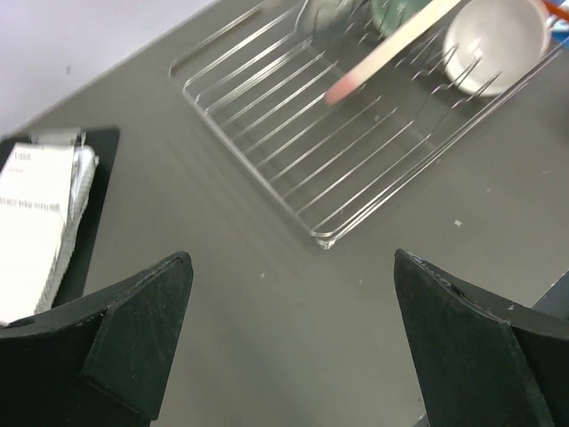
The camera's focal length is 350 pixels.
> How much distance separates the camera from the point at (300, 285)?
I'd estimate 16.6 inches.
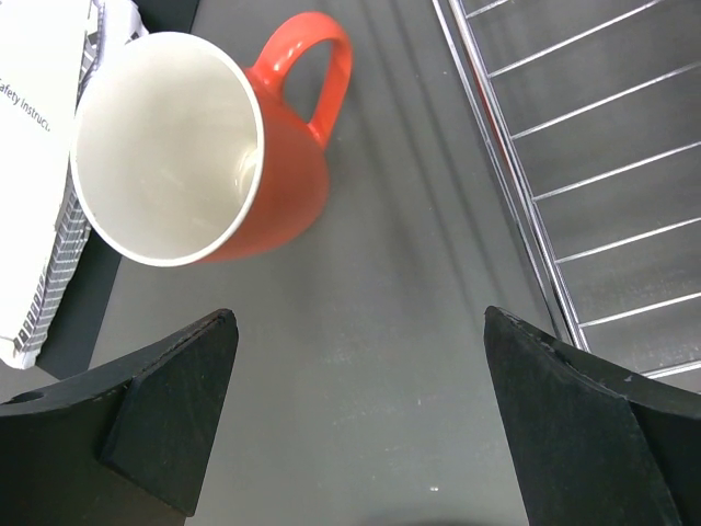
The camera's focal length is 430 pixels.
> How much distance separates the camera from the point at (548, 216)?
I'd estimate 8.4 inches.
